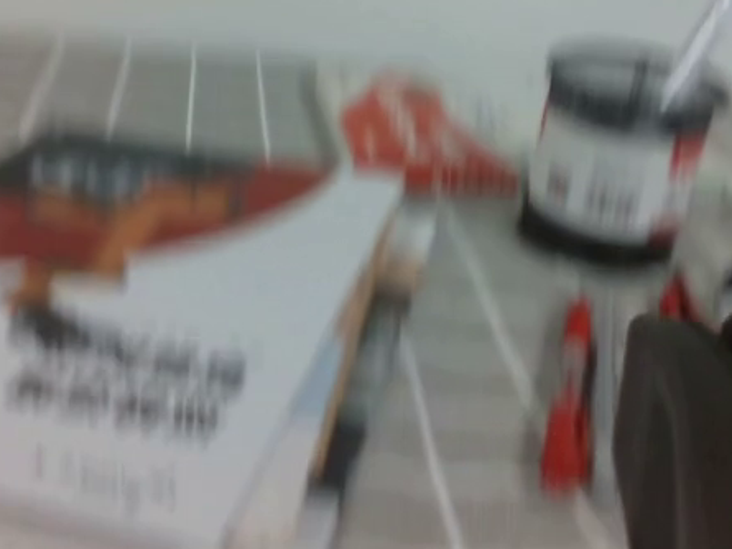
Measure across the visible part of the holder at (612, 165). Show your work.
Real size ≈ 7.9 cm
Edges: (540, 133), (696, 174)
Size in the image = √((696 - 540)² + (174 - 133)²) = 161 px
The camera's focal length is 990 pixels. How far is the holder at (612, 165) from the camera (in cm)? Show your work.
Depth = focal length · real size / size in the image = 990 · 7.9 / 161 = 48.6 cm
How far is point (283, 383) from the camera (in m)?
0.366
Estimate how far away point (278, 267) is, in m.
0.447
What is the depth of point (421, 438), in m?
0.375
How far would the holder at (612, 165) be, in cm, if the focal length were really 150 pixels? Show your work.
Depth = focal length · real size / size in the image = 150 · 7.9 / 161 = 7.4 cm
